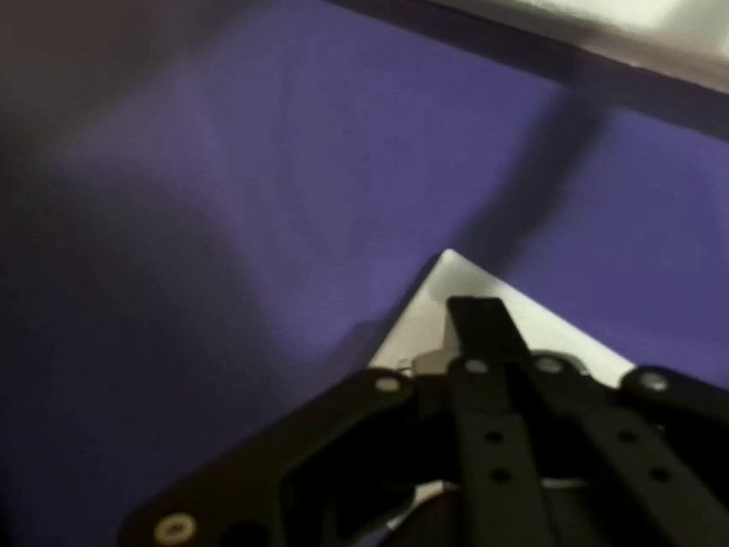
Which one is deeper in the image, the white plate near (537, 328) or point (157, 443)? Point (157, 443)
i need the depth for point (174, 421)
Round it. Say it as you would aloud. Twenty-five centimetres
How far is point (82, 371) from where the picture was taken? Round it. Say it as you would aloud. Thirty centimetres
How far do you reckon point (174, 421) is from the white plate near (537, 328)? Round it. Say it as you would aloud. Fifteen centimetres
the depth at point (72, 155)? Round it. Say it as you would aloud. Thirty-seven centimetres
Depth estimate for point (717, 400), please. Round it. Say it as you would aloud. Eleven centimetres
Find the distance between point (275, 219) and the camera. Round it. Say it as you would aloud. Twenty-five centimetres
What's the range from the camera to point (348, 296)? Round it. Say it as you would aloud. Twenty-two centimetres
